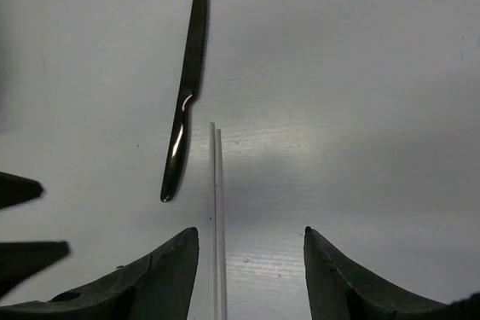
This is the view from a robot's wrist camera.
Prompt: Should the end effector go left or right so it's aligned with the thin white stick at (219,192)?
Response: Confirmed: left.

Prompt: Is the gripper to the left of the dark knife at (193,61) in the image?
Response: No.

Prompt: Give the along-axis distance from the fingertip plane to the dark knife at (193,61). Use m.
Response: That'd be 0.205 m.

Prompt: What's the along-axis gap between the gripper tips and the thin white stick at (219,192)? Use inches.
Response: 4.5 in from the fingertips.

